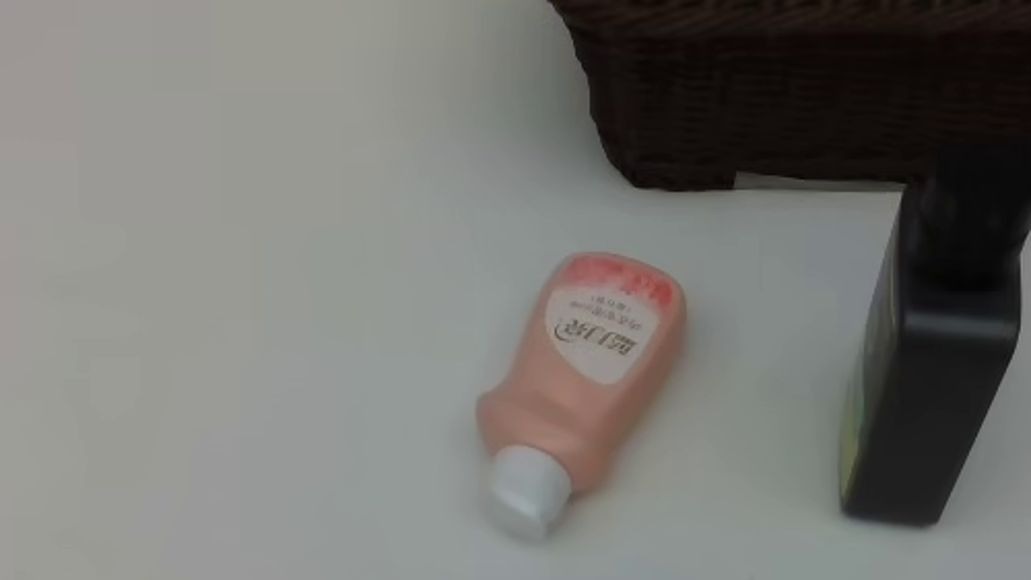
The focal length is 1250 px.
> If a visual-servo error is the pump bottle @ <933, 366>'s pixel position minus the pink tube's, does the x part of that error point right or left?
right
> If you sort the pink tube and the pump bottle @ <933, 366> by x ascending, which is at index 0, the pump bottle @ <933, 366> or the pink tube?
the pink tube
